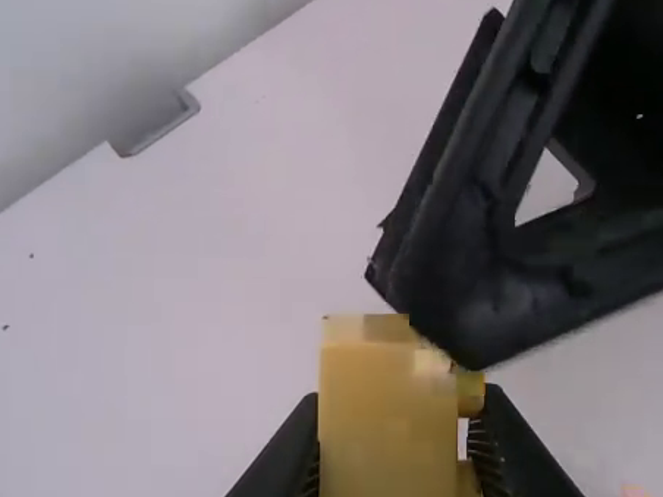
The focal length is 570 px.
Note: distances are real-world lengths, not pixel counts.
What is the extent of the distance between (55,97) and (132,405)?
225 mm

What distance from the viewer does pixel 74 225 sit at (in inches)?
15.23

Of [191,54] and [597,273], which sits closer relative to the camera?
[597,273]

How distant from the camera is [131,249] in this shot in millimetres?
364

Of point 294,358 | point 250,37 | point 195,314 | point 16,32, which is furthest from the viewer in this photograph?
point 250,37

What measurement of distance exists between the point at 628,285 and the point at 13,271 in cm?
39.2

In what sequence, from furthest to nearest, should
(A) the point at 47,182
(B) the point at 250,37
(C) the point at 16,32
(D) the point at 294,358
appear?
(B) the point at 250,37
(A) the point at 47,182
(C) the point at 16,32
(D) the point at 294,358

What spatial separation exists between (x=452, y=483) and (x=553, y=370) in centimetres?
21.0

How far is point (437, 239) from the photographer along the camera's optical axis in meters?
0.065

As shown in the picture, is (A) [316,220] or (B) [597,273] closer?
(B) [597,273]

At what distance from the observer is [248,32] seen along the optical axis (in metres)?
0.460

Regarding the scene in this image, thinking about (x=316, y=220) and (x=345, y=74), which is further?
(x=345, y=74)

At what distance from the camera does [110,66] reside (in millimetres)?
415

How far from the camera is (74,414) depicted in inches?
12.48

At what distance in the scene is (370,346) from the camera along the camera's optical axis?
0.077 meters

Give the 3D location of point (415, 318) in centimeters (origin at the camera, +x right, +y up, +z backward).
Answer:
(1.0, -0.8, -6.7)

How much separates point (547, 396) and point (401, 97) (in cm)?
21.1

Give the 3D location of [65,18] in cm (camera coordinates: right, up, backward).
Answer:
(-17.1, 14.9, -38.0)

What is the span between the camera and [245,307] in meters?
0.323

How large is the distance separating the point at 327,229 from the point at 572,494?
280mm

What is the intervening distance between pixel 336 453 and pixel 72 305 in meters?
0.315

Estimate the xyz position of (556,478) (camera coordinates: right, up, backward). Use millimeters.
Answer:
(25, -26, -63)

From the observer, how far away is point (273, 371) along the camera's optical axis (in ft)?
0.984
